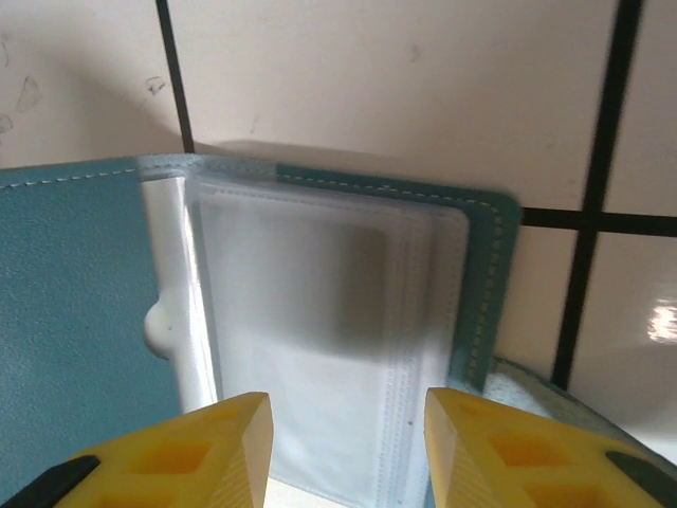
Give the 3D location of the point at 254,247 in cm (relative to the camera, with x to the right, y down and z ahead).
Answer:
(-2.2, -0.3, 10.9)

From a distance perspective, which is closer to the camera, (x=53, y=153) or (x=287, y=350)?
(x=287, y=350)

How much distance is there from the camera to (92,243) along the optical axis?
10.5cm

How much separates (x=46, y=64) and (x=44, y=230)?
6.5cm

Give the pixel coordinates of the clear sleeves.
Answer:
(328,307)

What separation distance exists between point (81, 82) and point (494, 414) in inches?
5.56

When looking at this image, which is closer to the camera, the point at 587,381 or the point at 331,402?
the point at 587,381

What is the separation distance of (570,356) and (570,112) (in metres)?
0.053

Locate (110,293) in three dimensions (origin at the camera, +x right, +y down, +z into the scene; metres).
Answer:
(-0.061, 0.009, 0.111)

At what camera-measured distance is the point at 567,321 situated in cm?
9.1

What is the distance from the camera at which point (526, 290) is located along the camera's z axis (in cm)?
9.3

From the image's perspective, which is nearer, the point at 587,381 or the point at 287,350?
the point at 587,381

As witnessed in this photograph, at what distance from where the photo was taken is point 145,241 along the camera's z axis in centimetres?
11.6

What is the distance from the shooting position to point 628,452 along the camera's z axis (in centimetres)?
6.1

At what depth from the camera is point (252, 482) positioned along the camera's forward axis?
0.253ft

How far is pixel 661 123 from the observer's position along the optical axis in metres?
0.071

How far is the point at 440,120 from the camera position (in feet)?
0.283

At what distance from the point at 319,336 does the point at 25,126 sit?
0.126 metres
